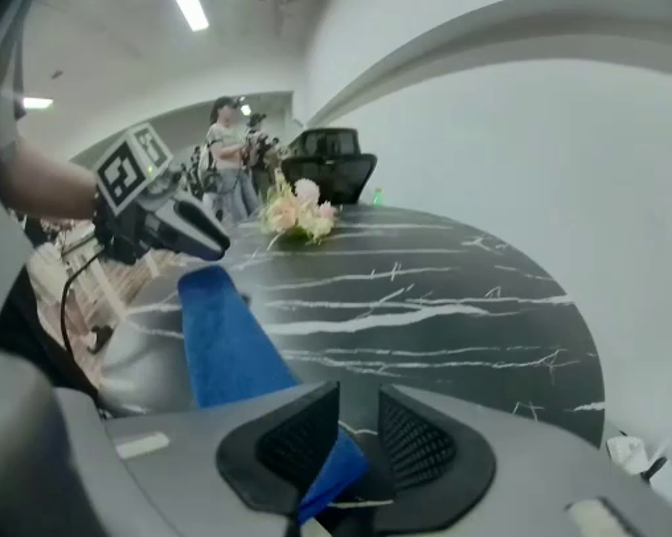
Pixel x=410, y=253 is at a depth of 347 millimeters.
Of the two, pixel x=441, y=210 and pixel x=217, y=304, the one nearest the camera is pixel x=217, y=304.
Measured in 3D, the distance from pixel x=229, y=322 to pixel x=217, y=304 is 44 millimeters.
From the viewpoint of this photo, pixel x=394, y=196 is 1293 millimeters away.
The vector from pixel x=410, y=253 to pixel x=406, y=123 has a length of 1113 millimeters.
Going straight from pixel x=441, y=210 to pixel x=394, y=196 covers 451 millimeters.
Given pixel x=229, y=322 and pixel x=406, y=123, the farther one from the lens is pixel x=406, y=123.
